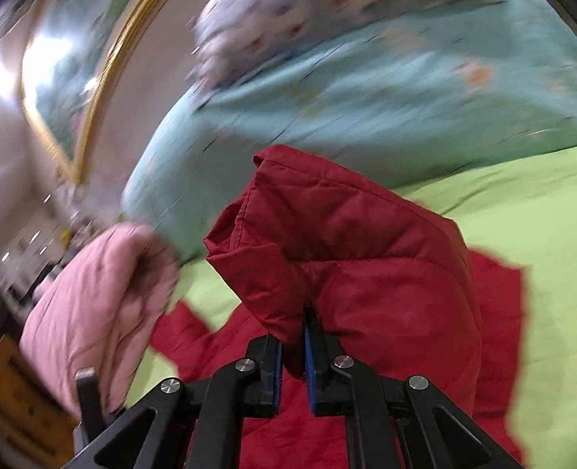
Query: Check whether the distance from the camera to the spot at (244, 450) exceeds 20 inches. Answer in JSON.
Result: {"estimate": false}
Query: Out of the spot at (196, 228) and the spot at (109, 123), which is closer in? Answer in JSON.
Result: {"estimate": "spot at (196, 228)"}
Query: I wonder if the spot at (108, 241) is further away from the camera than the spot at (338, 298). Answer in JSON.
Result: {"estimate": true}
